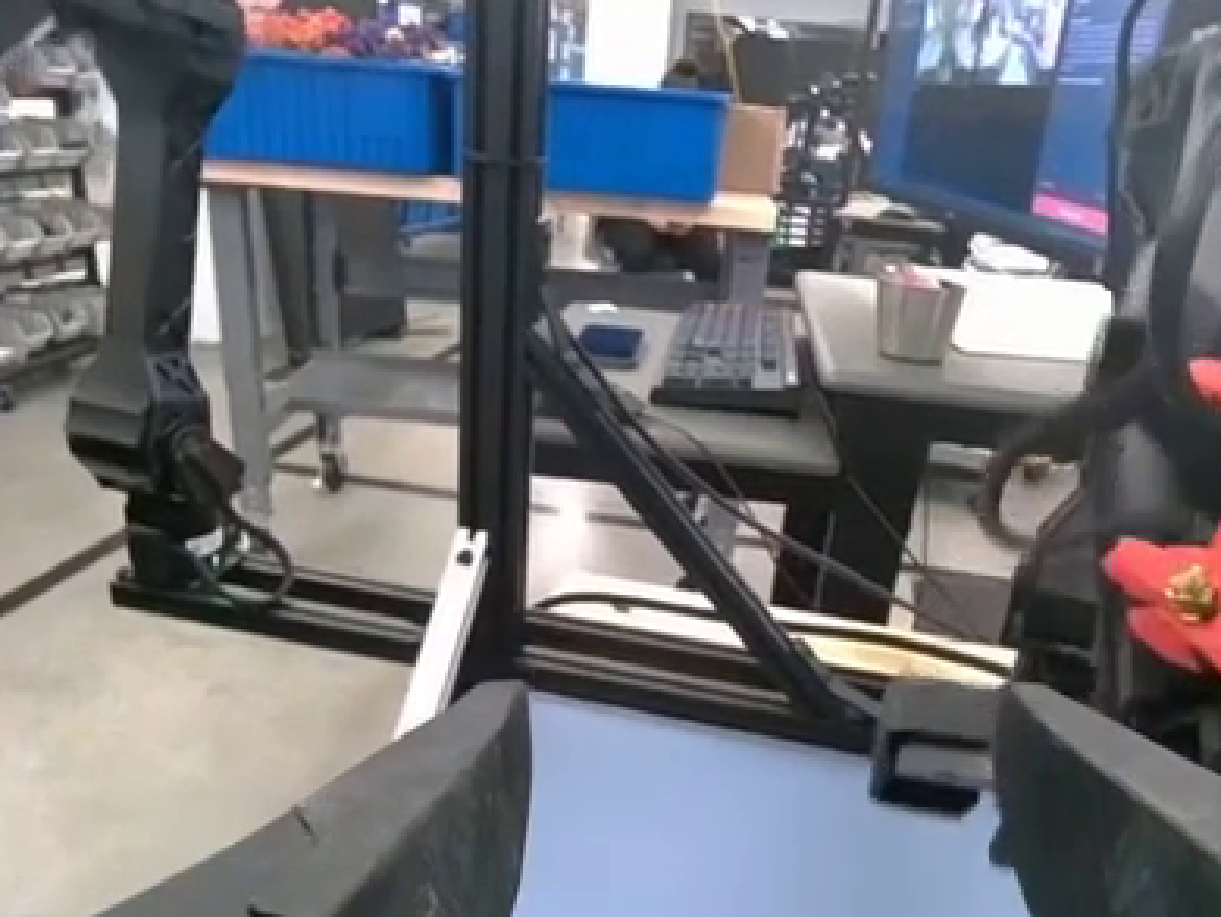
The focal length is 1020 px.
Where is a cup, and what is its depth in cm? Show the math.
Position in the image: (915, 311)
Edges: (920, 270), (920, 361)
Apparent size = 361 - 270 = 91 px
True size ~ 8.4 cm
Depth = focal length * true size / apparent size = 1020 * 8.4 / 91 = 94.2 cm
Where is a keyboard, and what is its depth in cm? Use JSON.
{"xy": [737, 348], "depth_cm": 116.8}
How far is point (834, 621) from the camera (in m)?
0.778
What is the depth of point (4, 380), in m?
3.338
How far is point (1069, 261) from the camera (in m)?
0.905
